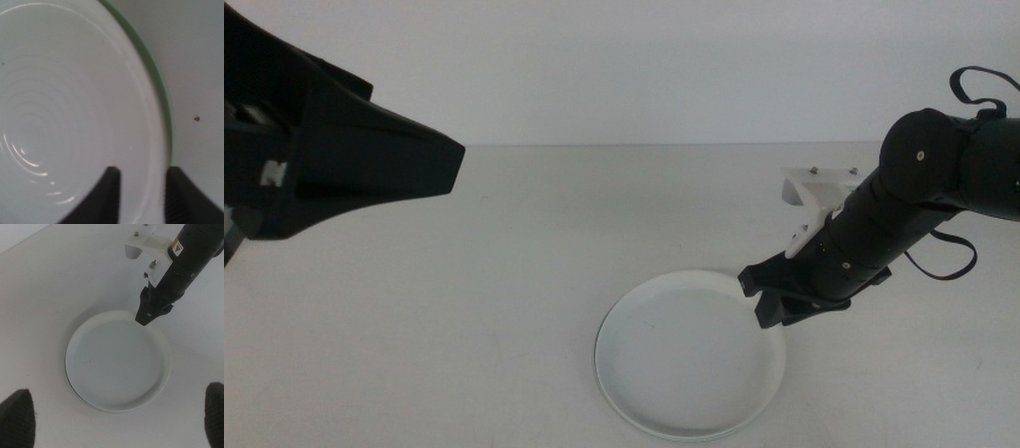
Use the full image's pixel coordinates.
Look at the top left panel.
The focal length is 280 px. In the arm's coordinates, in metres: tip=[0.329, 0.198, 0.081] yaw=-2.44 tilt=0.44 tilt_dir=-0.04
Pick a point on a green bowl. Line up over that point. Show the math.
Green bowl: pixel (160, 87)
Going straight down, the gripper lands at: (172, 154)
Gap right in the picture ≈ -0.008 m
Gap up in the picture ≈ 0.043 m
Picture right, in the arm's axes = (cos(yaw), sin(yaw)) = (cos(-2.44), sin(-2.44)) = (-0.764, -0.645)
Picture up, in the arm's axes = (-sin(yaw), cos(yaw)) = (0.645, -0.764)
Move = gap right * picture right + gap up * picture up = -0.008 * (-0.764, -0.645) + 0.043 * (0.645, -0.764) = (0.034, -0.028) m
New position = tip + move = (0.329, 0.198) + (0.034, -0.028) = (0.363, 0.170) m
Length of the move = sqrt(0.034^2 + (-0.028)^2) = 0.044 m
Already lined up (within 0.02 m)? 0.044 >= 0.02, so no
